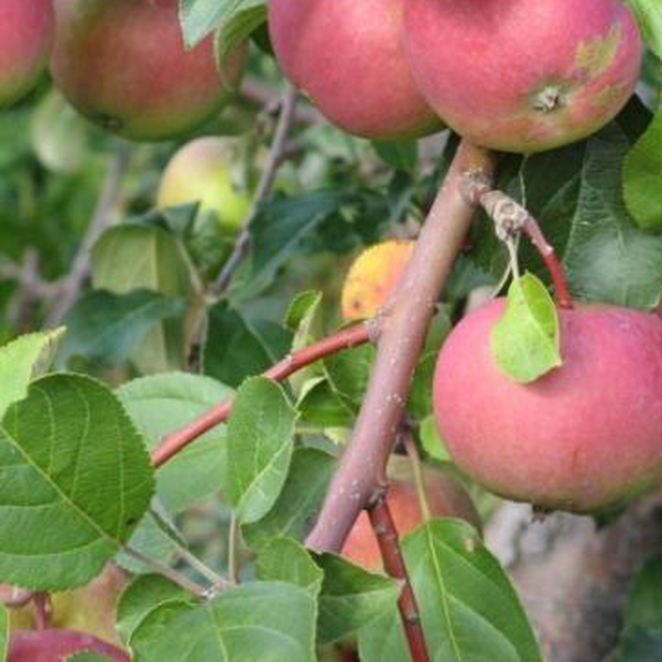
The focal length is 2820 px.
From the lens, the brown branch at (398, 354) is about 740 mm away.
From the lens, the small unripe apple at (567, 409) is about 707 mm away.
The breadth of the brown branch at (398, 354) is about 11 mm.
